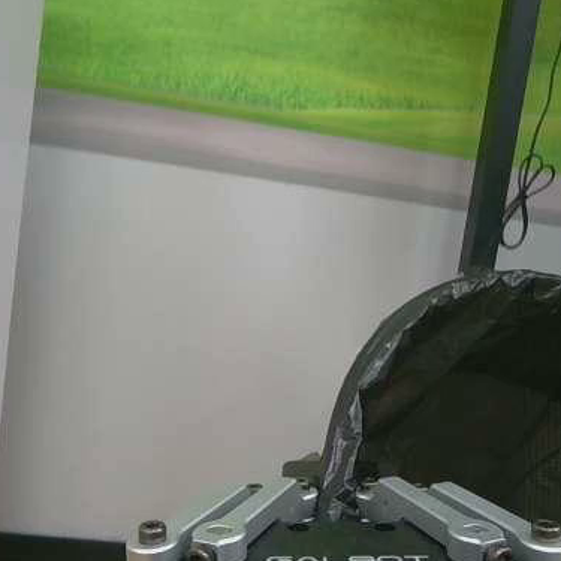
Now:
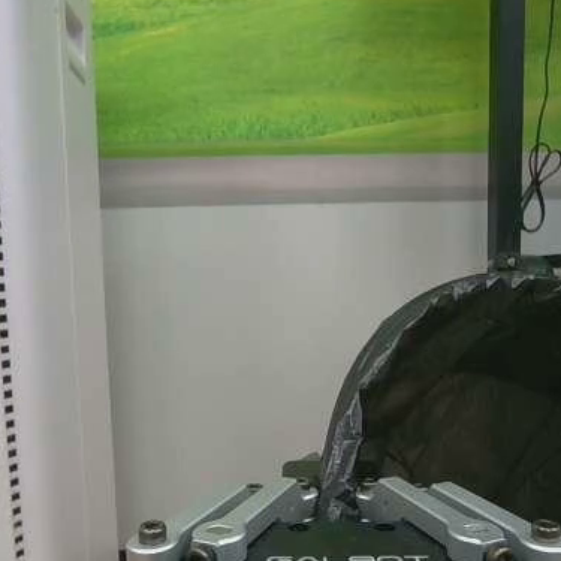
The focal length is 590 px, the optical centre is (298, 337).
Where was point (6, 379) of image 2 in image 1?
out of view
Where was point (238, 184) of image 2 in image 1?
[202, 146]
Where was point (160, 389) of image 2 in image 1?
[78, 358]
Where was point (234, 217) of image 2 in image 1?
[191, 181]
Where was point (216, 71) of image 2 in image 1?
[197, 16]
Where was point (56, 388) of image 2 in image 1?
out of view
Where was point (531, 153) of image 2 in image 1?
[523, 163]
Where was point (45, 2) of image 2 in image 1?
out of view
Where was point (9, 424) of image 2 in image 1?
out of view
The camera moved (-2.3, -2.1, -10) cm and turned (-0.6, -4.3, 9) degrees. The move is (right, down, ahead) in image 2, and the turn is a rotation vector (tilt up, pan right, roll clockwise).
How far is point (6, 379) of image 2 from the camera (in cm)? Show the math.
Same point in image 1: out of view, so can't triangulate
Depth by eye ≈ 54.6 cm
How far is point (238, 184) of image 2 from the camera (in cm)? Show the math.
Same point in image 1: (202, 146)
Lens distortion: small
Corrected for the turn = (202, 146) rotated by (0.6, 4.3, -9) degrees = (218, 155)
Shift in y = 155 - 184 = -29 px
Pixels from centre = 155 - 337 = -182 px
Depth = (focal length · move down - pixels from centre · move ahead) / shift = (590 · (-2.1) - (-182) · (-10)) / (-29) = (-1239 - 1820) / (-29) = -3059 / (-29) = 105.5 cm
